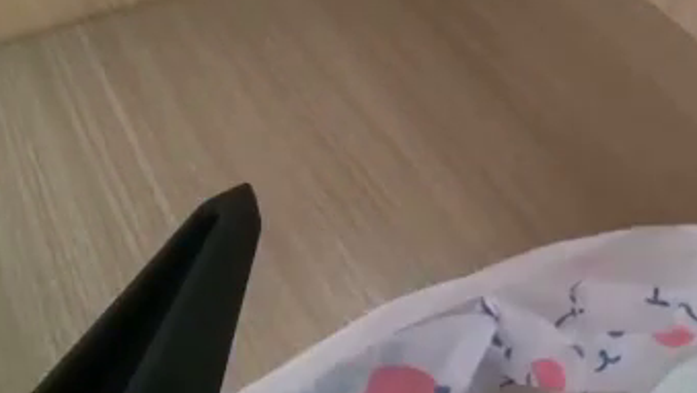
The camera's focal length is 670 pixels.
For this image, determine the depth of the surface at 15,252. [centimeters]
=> ~30.3 centimeters
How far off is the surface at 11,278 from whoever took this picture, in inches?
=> ~11.6 inches
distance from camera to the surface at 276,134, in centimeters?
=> ~33.7 centimeters
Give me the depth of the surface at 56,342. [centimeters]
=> ~27.6 centimeters
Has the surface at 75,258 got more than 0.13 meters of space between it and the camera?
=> yes
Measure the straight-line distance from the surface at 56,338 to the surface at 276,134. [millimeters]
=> ~129 millimeters
